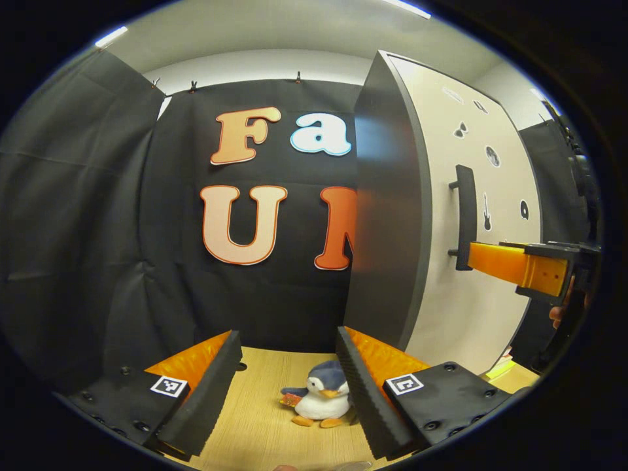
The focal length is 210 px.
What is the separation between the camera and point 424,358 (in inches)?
10.45

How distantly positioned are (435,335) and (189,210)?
85.6cm

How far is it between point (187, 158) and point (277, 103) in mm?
482

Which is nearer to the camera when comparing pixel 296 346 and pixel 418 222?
pixel 418 222

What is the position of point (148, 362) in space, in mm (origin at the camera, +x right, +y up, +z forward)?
(-688, -635, 523)

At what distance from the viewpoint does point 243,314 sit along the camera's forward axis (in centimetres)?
68.9

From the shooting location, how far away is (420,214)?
26.9 cm

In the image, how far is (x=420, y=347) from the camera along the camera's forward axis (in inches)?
10.19

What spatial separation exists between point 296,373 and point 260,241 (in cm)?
53.3

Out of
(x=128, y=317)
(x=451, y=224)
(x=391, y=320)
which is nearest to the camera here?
(x=451, y=224)

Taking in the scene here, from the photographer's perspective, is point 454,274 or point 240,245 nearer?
point 454,274

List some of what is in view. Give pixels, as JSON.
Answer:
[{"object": "light wood tabletop", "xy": [254, 425]}, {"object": "penguin plush", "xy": [318, 400]}]

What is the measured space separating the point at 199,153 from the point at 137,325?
2.803 feet

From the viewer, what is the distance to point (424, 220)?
10.29 inches

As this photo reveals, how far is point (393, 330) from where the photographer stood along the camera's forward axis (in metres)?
0.301

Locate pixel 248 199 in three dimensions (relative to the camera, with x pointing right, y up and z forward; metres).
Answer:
(-0.228, 0.146, 0.696)

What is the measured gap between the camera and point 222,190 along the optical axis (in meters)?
0.687

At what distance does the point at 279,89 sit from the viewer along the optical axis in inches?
29.63
